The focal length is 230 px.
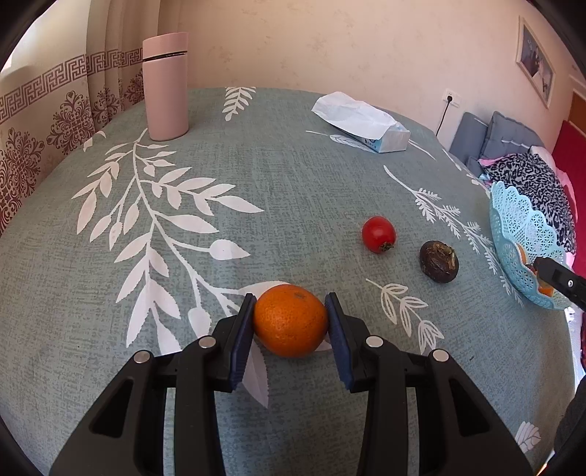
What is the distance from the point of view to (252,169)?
227 millimetres

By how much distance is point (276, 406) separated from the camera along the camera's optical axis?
93 mm

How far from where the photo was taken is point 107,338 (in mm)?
95

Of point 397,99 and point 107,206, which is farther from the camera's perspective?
point 397,99

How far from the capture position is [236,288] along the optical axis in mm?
137

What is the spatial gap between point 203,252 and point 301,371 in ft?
0.33

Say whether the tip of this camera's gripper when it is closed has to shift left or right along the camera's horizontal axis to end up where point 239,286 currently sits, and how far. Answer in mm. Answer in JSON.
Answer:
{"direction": "left", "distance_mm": 32}

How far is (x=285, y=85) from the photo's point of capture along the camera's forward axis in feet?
2.79

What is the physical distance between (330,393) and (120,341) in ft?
0.41

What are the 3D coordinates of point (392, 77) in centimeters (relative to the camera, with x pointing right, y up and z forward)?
(53.1, 85.0, 84.8)

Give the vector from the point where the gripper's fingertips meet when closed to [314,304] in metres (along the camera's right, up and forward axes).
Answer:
(0.012, 0.005, -0.026)

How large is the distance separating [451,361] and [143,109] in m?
0.54

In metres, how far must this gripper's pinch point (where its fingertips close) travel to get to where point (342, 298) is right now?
0.04

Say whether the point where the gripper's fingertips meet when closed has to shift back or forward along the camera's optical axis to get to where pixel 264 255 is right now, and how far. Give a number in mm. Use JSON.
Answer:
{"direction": "forward", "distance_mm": 28}

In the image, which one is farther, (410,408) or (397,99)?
(397,99)

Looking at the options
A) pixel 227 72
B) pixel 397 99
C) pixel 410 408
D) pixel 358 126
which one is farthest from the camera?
pixel 397 99

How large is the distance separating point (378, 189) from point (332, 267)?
0.14 m

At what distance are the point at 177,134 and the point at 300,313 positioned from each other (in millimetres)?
307

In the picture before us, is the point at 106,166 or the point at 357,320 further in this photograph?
the point at 106,166

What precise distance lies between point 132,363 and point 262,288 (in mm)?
93

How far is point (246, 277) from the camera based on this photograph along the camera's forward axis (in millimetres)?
144

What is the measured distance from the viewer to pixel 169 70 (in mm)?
195

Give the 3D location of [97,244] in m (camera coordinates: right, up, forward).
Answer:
(-0.158, -0.002, 0.135)

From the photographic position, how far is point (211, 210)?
0.18m

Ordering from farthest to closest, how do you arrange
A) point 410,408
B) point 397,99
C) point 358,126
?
point 397,99, point 358,126, point 410,408

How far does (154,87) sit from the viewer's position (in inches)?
8.00

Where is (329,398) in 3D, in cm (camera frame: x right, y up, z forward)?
(2.1, -8.4, 9.9)
